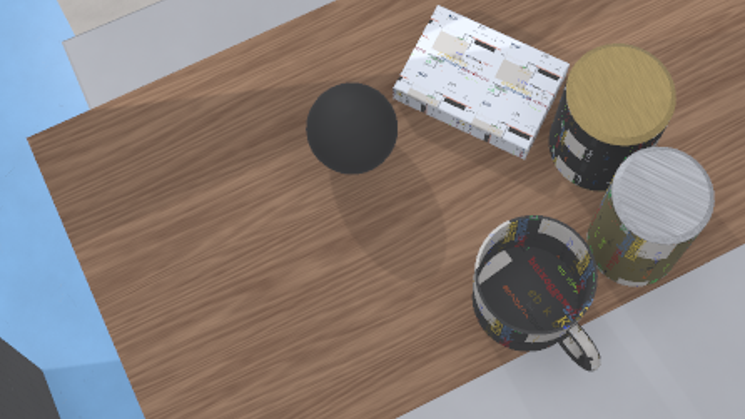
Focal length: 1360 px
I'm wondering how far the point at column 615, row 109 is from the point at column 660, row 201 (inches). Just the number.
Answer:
2.8
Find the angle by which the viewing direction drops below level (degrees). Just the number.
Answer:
73
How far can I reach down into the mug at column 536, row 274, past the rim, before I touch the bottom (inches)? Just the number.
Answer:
2.5
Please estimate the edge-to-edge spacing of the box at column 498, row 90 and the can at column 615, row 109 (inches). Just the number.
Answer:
0.3
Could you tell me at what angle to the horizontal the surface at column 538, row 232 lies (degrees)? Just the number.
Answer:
88
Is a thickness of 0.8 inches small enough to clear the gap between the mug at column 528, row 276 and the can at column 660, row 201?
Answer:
no
